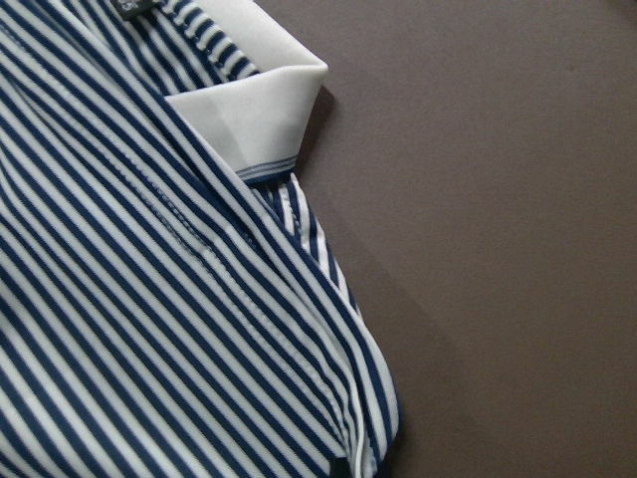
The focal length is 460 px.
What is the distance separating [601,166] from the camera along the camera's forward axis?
17.1cm

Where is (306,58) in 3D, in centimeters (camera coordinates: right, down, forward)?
(-0.5, -6.6, 16.9)

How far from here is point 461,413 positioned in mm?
156

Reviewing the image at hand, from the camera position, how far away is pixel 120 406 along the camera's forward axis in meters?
0.16

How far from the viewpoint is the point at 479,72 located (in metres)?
0.18

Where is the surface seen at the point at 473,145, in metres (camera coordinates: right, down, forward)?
(0.058, -0.035, 0.174)

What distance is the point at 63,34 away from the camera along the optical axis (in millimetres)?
169

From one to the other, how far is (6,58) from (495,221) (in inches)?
7.56

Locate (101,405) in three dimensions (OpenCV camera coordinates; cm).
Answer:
(-7.5, 5.7, 15.7)

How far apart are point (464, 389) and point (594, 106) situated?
118 mm

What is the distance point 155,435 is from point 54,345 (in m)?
0.05

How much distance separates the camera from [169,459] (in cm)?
15.3

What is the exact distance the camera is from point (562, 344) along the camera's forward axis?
159mm

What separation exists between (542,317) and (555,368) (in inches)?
0.70

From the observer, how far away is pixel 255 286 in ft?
0.53

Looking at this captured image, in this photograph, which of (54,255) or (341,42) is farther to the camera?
(341,42)

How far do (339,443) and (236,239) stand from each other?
0.258ft

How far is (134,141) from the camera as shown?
167 millimetres

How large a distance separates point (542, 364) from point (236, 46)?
15.8 cm

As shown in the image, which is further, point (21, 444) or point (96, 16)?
point (96, 16)

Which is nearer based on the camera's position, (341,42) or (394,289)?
(394,289)
